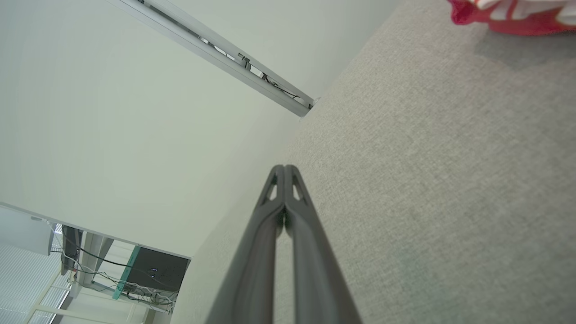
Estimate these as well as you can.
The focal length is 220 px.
The z-distance from the camera to the point at (x=218, y=94) is 0.662 m.
In camera coordinates, the point at (x=145, y=225) has a depth of 0.980 m.
Looking through the camera, the point at (x=241, y=152) is about 0.788 m away.
The point at (x=245, y=101) has a depth from the camera of 0.681 m.
Between the point at (x=68, y=169) and the point at (x=473, y=73), the nearer to the camera turns out to be the point at (x=473, y=73).
